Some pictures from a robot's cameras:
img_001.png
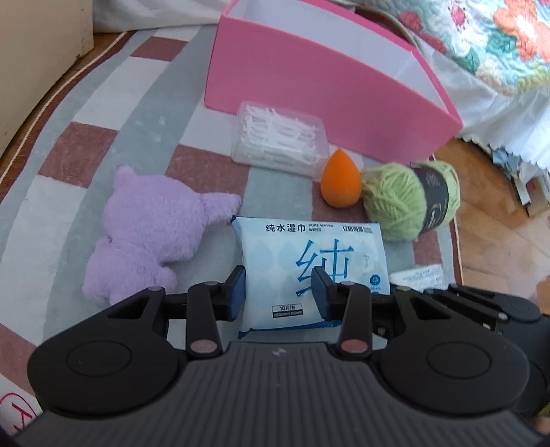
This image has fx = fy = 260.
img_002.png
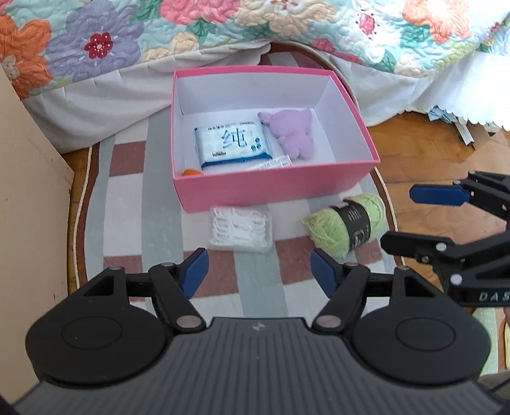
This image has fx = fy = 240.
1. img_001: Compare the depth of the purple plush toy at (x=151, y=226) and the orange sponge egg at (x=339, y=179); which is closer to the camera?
purple plush toy
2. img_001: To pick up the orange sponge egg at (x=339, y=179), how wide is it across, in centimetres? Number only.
3.8
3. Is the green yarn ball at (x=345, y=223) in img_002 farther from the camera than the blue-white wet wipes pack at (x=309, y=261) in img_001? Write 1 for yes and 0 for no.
1
